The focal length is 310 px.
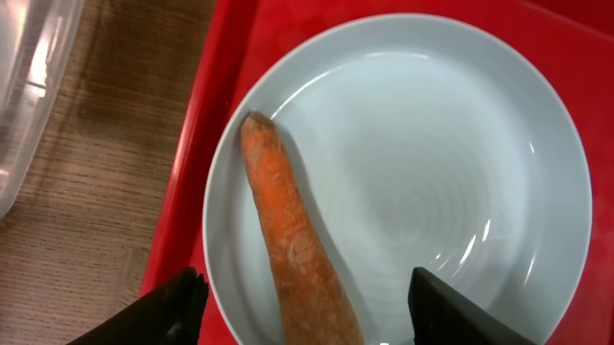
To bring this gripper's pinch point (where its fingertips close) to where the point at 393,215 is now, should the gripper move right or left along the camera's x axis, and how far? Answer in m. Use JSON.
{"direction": "right", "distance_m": 0.047}

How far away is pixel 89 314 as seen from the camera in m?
0.147

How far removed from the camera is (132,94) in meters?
0.146

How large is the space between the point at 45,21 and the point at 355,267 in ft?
0.593

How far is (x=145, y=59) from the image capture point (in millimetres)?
146

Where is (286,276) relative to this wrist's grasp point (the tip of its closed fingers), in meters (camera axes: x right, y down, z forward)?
(-0.008, 0.010, 0.037)

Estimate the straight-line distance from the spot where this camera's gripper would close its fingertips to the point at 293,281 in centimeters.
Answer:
3.8

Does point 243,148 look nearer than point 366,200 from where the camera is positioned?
Yes

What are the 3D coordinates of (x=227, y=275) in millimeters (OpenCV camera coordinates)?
(-36, 46, 141)

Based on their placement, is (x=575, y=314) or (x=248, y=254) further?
(x=575, y=314)

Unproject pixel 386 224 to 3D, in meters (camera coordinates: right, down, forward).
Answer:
(0.042, 0.027, 0.165)

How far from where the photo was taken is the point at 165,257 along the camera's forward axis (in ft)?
0.456

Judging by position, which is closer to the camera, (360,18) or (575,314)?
(360,18)

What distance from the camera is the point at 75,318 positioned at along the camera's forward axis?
146mm

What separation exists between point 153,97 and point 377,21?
113 mm

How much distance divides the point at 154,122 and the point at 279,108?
60 mm

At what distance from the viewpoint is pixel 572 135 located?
15.8cm

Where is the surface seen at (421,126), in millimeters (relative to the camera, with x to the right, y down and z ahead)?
(61, -25, 165)

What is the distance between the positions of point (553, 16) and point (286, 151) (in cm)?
17.0

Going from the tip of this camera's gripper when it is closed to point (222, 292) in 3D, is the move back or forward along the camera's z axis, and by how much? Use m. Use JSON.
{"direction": "forward", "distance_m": 0.040}

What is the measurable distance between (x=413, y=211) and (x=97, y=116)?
163mm

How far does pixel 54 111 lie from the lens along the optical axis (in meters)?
0.141

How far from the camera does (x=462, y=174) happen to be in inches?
6.66

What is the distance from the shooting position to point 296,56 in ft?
0.469

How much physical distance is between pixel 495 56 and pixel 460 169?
6.1cm
